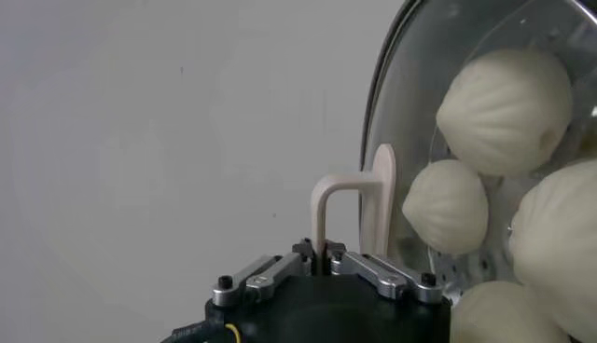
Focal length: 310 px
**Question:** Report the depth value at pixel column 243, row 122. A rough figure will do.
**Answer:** 47 cm

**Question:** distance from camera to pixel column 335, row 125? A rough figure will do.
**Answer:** 48 cm

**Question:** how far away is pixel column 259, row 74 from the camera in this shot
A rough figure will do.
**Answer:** 46 cm

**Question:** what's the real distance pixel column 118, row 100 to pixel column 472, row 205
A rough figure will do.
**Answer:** 49 cm

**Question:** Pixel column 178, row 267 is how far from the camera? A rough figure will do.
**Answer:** 51 cm

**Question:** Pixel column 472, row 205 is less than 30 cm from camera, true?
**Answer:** yes

